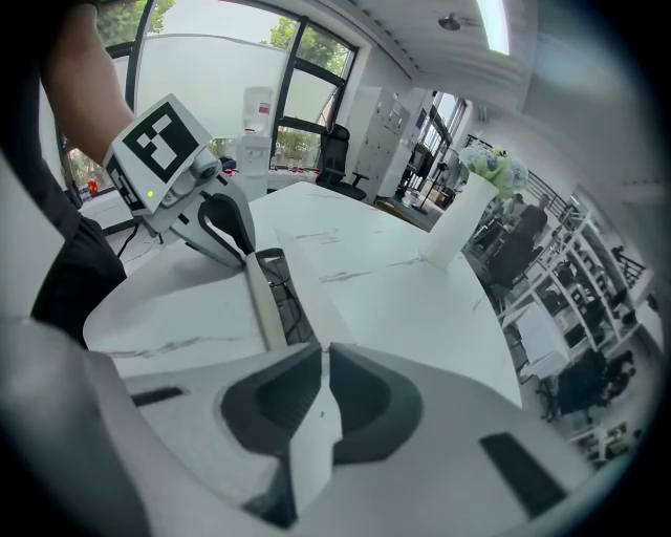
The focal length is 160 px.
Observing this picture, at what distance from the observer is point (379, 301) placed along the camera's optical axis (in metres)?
0.23

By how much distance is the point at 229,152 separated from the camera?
5.344 ft

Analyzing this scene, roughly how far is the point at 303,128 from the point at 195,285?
2766mm

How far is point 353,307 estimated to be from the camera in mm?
211

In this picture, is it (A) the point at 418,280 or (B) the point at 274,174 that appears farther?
(B) the point at 274,174

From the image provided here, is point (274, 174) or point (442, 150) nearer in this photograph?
point (274, 174)

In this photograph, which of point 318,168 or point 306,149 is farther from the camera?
point 318,168

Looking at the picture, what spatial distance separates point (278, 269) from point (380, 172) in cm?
295.8

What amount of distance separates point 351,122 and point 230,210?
8.764 ft

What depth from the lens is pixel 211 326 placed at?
0.460 ft

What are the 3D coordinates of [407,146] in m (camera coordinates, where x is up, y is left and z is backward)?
(2.296, -1.510, -2.370)

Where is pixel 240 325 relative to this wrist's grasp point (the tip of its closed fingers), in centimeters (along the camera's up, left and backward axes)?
(-1.0, 8.7, -4.6)

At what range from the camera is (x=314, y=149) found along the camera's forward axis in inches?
90.92

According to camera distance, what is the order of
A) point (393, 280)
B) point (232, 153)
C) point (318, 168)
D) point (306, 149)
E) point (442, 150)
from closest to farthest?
point (393, 280) → point (232, 153) → point (306, 149) → point (318, 168) → point (442, 150)

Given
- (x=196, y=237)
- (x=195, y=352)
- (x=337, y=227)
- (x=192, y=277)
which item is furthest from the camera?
(x=337, y=227)

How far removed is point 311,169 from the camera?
2.38 meters

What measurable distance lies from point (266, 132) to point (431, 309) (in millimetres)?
2006

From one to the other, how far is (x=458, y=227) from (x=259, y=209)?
463 millimetres

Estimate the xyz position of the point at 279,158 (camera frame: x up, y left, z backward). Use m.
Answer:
(1.669, 0.742, -2.093)

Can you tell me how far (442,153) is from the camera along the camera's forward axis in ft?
10.57

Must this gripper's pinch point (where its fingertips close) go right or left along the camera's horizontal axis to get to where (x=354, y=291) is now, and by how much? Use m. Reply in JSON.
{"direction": "right", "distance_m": 0.048}

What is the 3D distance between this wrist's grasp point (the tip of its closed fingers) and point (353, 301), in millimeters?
121

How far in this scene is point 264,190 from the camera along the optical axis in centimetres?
167.2

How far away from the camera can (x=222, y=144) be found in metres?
1.60

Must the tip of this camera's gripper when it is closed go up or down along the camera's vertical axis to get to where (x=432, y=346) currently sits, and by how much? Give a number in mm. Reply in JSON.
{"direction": "down", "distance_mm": 64}

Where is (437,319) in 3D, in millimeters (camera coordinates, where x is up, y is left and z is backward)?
(-91, -191, -234)

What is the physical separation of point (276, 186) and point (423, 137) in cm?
373.3
